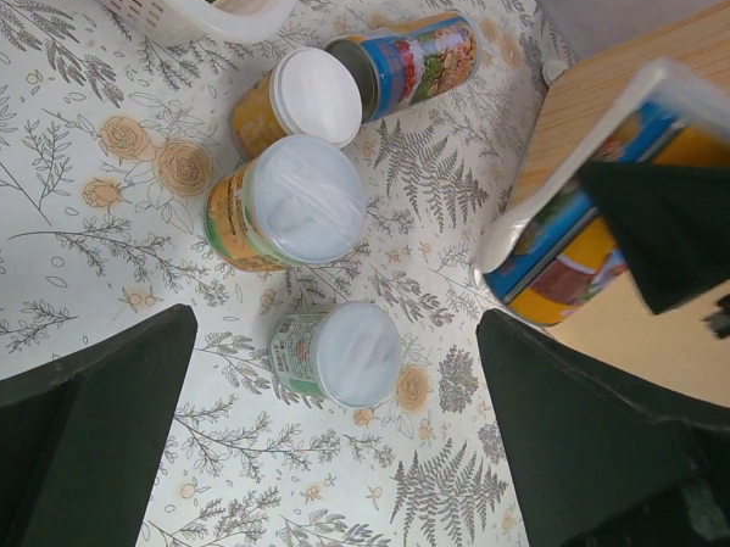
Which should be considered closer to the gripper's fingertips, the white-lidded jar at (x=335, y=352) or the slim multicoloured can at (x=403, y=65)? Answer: the white-lidded jar
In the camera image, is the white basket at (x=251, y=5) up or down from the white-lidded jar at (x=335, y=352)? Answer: up
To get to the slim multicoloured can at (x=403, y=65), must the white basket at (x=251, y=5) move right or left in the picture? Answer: right
